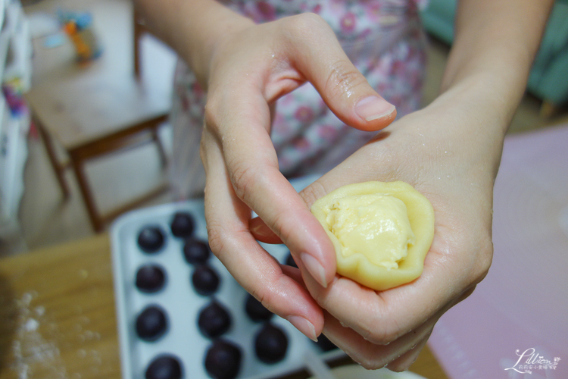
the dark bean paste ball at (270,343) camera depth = 35.6 centimeters
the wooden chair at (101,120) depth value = 72.0 centimeters
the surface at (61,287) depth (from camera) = 40.4 centimeters
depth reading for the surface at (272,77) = 28.3 centimeters
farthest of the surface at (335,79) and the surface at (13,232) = The surface at (13,232)
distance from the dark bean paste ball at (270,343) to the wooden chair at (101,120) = 52.8 centimeters
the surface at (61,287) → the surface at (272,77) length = 28.7 centimeters
